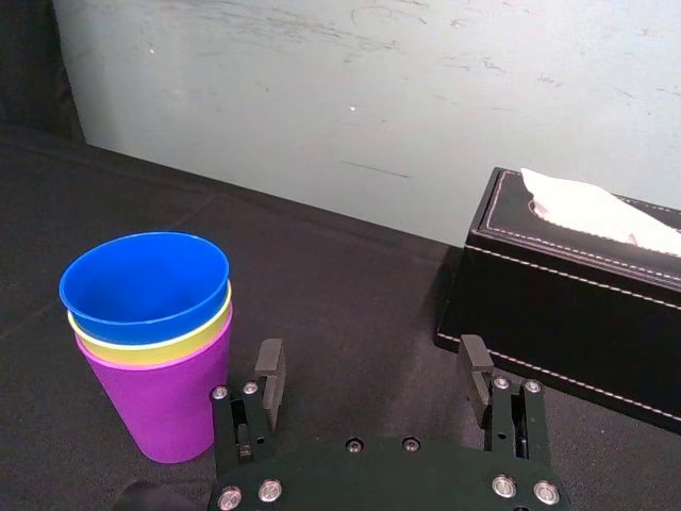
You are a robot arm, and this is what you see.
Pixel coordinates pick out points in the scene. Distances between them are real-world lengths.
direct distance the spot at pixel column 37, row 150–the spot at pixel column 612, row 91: 708 millimeters
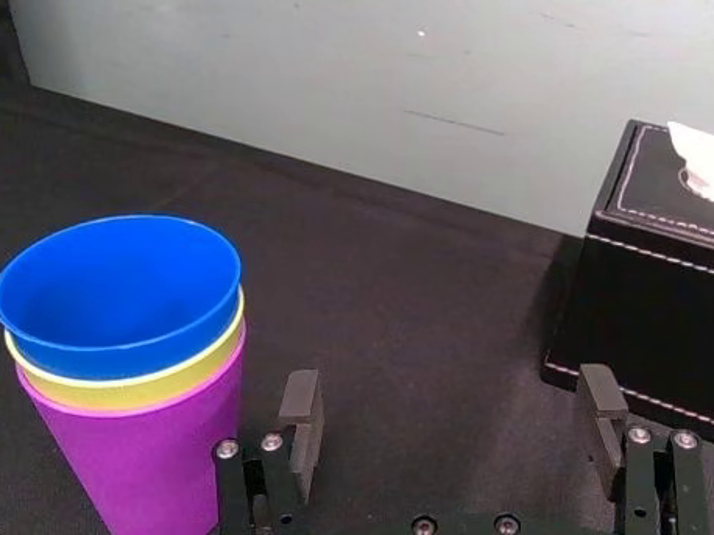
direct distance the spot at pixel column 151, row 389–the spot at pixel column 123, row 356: 13 millimeters
